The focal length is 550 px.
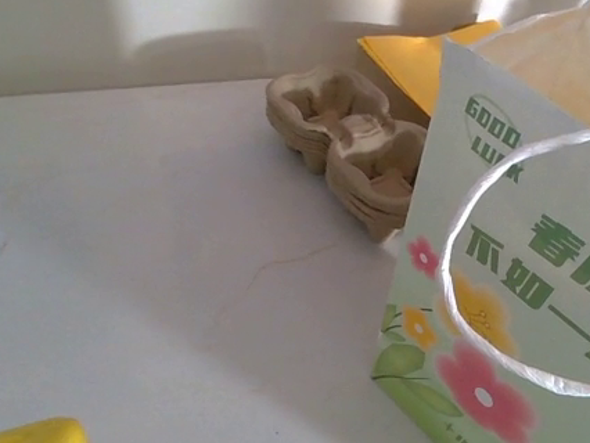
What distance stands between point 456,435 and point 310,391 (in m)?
0.105

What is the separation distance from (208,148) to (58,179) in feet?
0.462

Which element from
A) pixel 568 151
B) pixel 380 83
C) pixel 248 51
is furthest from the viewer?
pixel 248 51

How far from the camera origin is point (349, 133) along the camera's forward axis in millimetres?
484

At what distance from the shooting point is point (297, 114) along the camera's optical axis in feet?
1.668

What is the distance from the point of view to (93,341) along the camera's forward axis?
0.404 metres

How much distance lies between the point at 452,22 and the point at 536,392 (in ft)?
1.942

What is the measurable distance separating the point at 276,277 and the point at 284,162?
0.151m

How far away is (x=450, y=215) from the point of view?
242 millimetres

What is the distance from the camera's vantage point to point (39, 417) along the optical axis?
1.187 ft

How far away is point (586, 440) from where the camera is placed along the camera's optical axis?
228mm

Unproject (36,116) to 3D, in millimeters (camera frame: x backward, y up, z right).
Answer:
(-594, 107, -265)

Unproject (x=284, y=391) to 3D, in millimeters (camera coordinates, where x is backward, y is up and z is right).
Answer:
(-379, -119, -7)

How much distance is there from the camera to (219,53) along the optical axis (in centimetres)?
67.0

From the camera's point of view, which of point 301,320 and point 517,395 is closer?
point 517,395

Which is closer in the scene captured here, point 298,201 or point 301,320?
point 301,320

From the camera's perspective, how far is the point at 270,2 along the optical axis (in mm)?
640

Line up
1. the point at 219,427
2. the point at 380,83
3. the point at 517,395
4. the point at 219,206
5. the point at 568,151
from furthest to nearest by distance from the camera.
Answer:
the point at 380,83 > the point at 219,206 > the point at 219,427 > the point at 517,395 > the point at 568,151

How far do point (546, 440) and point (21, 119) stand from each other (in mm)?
564

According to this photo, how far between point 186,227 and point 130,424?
18.1cm

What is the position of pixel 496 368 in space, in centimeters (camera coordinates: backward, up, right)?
(-26.0, -7.4, 10.0)

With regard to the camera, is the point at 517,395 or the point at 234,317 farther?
the point at 234,317

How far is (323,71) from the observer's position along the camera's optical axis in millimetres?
562
